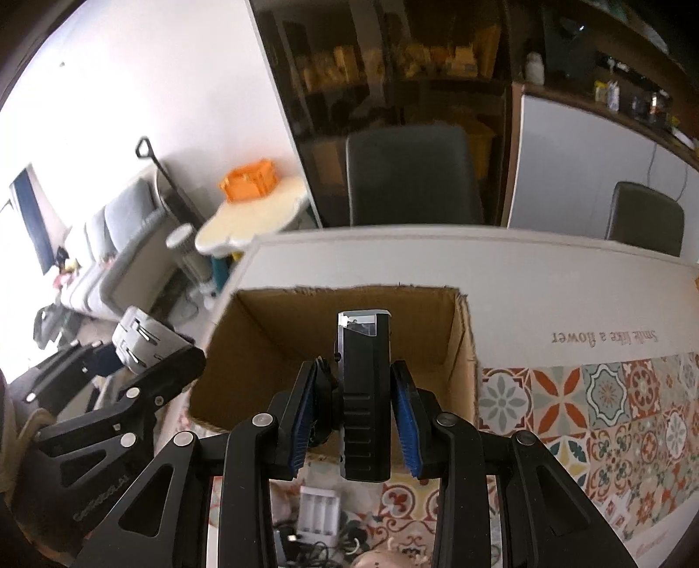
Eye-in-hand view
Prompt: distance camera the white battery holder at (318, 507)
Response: 24.0 cm

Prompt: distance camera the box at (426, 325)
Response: 25.6 cm

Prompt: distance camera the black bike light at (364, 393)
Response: 9.3 cm

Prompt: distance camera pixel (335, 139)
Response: 96.6 cm

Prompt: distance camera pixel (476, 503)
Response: 4.3 cm

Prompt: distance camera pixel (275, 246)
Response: 56.8 cm

